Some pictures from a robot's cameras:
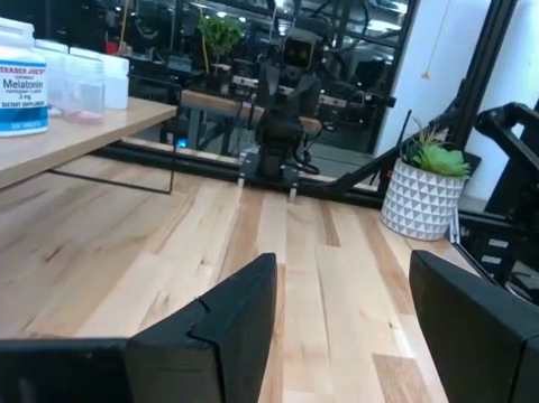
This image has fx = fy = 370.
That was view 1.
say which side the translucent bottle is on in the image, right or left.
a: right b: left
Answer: b
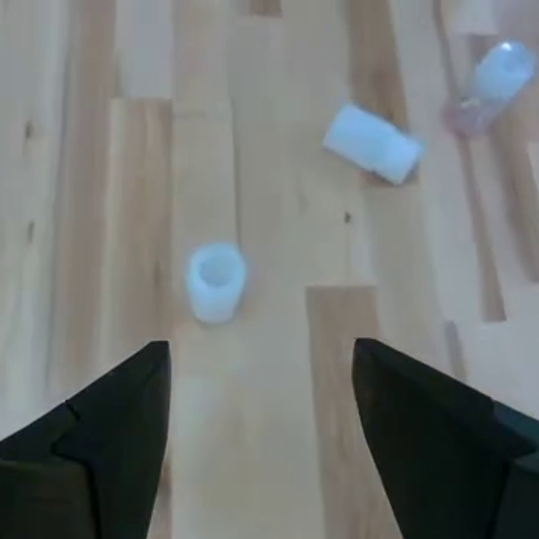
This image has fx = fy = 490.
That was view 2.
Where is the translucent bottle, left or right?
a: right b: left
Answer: a
